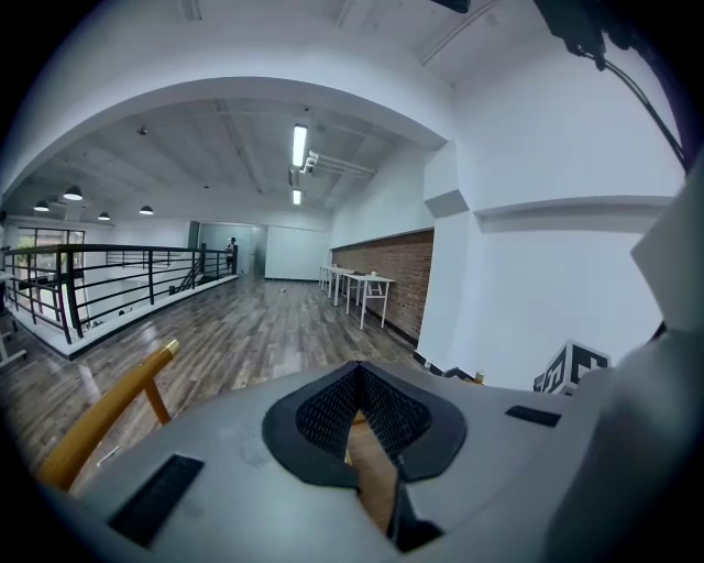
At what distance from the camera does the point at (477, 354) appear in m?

~1.17m

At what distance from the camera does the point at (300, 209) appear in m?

~5.33m

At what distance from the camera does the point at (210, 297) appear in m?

~2.80m

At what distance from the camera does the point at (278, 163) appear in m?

~3.42m

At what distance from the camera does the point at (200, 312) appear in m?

~2.01m

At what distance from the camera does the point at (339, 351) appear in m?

~1.69m

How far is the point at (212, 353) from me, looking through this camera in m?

~1.22m

